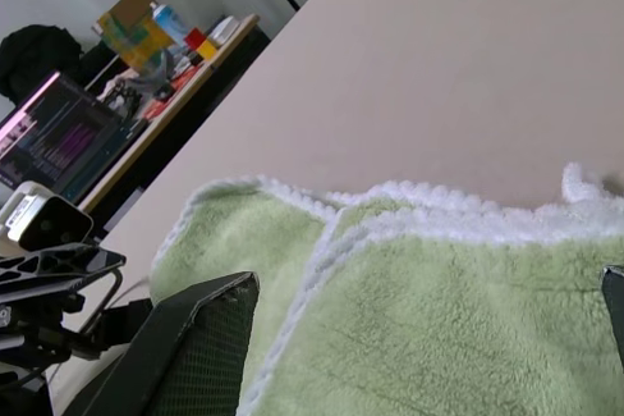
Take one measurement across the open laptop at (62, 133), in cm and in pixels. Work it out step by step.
Real span ≈ 24.8 cm
Edges: (20, 182), (94, 97)
Span in pixels = sqrt((94 - 20)^2 + (182 - 97)^2) = 113 px
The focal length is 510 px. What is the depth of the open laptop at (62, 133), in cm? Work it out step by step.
Distance = focal length * real span / span in pixels = 510 * 24.8 / 113 = 111.9 cm
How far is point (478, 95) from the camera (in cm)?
26.3
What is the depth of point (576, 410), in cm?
10.5
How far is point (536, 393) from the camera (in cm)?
11.3
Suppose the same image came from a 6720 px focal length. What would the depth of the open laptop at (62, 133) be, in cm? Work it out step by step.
Distance = focal length * real span / span in pixels = 6720 * 24.8 / 113 = 1474.8 cm
